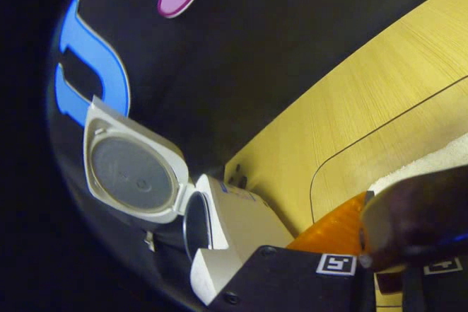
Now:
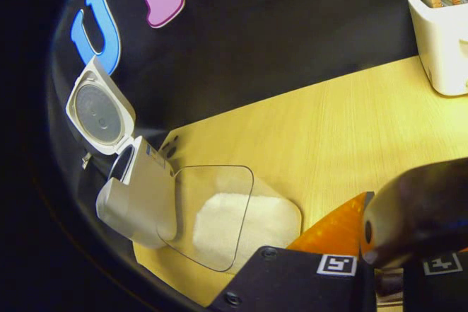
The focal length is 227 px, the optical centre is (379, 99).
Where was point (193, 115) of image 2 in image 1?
[251, 126]
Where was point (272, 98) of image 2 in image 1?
[350, 61]
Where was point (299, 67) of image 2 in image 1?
[375, 11]
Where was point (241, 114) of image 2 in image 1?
[318, 94]
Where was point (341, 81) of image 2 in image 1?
[422, 14]
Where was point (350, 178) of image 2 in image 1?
out of view
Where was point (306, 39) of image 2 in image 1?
out of view
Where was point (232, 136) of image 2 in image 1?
[327, 119]
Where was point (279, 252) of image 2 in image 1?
on the gripper
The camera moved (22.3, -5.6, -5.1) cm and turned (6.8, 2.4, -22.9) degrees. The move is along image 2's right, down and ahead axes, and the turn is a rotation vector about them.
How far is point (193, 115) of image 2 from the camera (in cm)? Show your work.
In image 1: (251, 126)
Lens distortion: too large to triangulate
Estimated depth ~ 51.8 cm
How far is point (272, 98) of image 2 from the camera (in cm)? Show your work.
In image 1: (350, 61)
Lens distortion: too large to triangulate
Estimated depth ~ 54.1 cm
